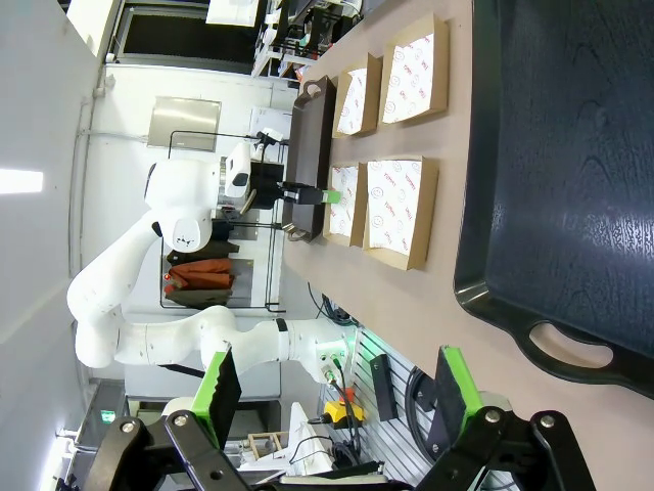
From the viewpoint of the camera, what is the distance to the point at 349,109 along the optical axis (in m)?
0.659

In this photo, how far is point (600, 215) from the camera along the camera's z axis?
23.5 centimetres

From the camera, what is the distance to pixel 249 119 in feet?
13.715

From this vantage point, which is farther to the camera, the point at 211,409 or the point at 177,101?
the point at 177,101

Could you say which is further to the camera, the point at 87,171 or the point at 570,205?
the point at 87,171

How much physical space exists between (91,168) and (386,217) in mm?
4312

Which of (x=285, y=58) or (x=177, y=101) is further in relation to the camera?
(x=177, y=101)

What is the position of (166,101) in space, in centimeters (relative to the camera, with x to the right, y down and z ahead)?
(-191.0, -178.5, 383.2)

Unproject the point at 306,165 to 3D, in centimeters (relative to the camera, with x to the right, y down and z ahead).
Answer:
(-5.6, -22.4, 92.4)

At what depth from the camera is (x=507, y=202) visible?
1.087ft

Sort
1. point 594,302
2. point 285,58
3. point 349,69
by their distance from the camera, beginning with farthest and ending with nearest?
point 285,58, point 349,69, point 594,302

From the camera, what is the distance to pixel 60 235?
3051 millimetres

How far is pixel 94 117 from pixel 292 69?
241.3 cm

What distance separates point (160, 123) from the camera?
3.852 meters

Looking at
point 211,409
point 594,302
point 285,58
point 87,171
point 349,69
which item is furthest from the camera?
point 87,171

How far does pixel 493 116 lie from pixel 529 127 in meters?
0.049

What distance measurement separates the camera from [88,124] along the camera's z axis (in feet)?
11.292

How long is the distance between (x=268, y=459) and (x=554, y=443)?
1.200 metres

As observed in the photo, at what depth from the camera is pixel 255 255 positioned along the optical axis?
4305 mm

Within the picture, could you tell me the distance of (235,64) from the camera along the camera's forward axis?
4.126 m

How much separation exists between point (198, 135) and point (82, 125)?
140.2cm

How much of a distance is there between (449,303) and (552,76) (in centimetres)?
27.6

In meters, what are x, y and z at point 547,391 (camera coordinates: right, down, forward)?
(0.196, 0.123, 0.275)
